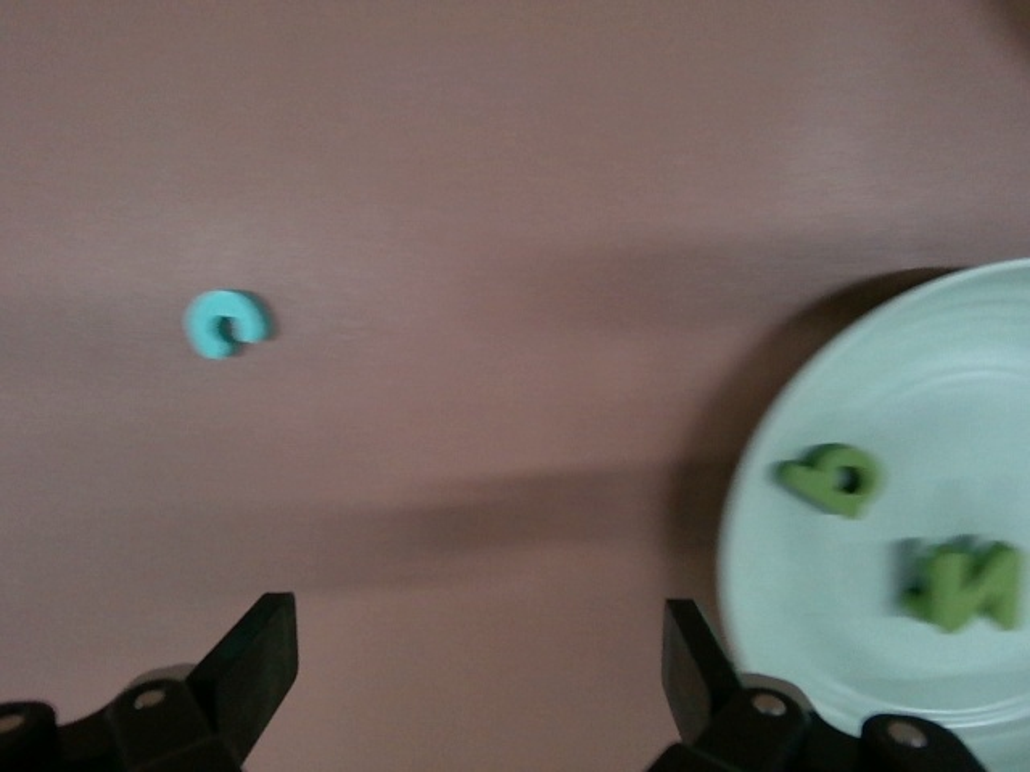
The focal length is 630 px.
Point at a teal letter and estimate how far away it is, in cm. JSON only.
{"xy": [226, 322], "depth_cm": 22.5}
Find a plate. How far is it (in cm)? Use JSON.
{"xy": [966, 386], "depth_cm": 22.4}
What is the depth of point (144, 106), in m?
0.21
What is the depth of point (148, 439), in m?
0.23
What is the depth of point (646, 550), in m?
0.24
